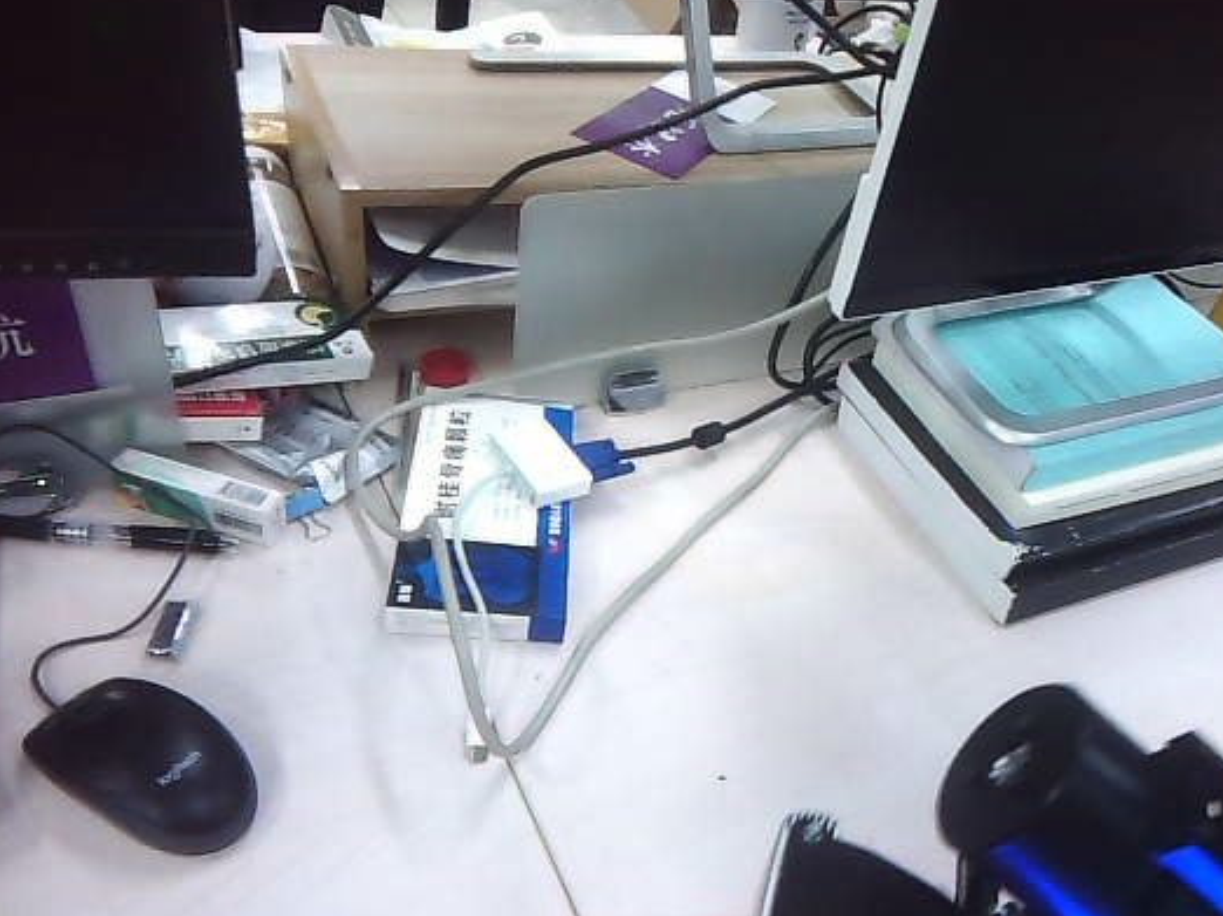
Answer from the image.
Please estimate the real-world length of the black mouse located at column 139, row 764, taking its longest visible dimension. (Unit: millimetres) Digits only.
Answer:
106
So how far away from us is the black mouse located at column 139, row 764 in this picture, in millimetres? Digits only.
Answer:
468
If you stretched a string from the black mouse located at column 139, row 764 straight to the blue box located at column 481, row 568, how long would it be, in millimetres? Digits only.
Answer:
196
